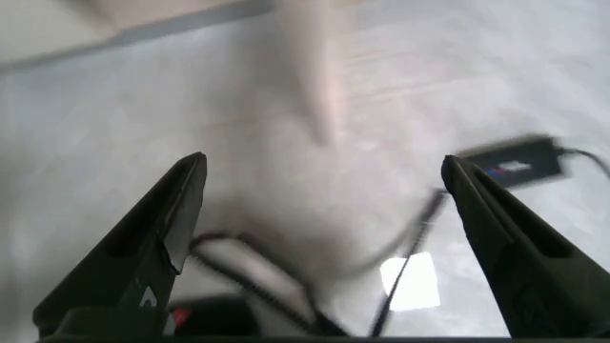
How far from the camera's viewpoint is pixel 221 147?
817 millimetres

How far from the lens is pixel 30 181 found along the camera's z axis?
874 mm

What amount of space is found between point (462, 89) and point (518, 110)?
135mm

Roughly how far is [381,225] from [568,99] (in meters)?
0.513

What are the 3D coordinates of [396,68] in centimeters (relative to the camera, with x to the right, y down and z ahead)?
(22.8, -25.9, 76.8)

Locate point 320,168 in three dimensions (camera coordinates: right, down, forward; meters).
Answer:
(0.042, -0.011, 0.776)

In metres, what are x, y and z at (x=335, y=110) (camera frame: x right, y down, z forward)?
(0.079, -0.155, 0.786)

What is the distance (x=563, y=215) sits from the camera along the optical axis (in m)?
0.687

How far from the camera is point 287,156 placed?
2.595 feet

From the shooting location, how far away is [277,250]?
0.769 meters

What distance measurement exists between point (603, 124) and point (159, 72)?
1.089 meters

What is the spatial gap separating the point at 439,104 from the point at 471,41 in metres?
0.170

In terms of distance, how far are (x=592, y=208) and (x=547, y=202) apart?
0.090 meters

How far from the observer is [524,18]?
73.0 centimetres

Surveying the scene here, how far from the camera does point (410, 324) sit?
0.710 metres

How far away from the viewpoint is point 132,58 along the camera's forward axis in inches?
33.74

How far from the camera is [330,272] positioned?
29.37 inches

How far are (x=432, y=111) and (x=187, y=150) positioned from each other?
0.621 metres
